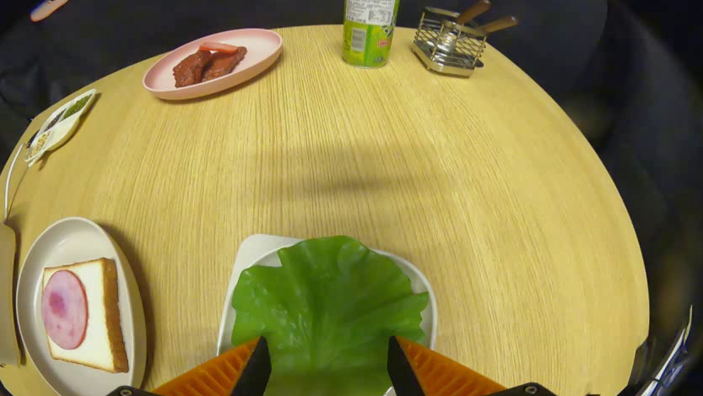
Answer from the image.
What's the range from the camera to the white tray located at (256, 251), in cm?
18.3

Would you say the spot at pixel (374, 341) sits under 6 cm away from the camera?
no

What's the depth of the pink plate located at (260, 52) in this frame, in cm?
34.3

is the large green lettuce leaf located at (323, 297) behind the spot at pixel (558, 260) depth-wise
no

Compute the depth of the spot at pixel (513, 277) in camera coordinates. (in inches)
7.1

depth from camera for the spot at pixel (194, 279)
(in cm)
17.2

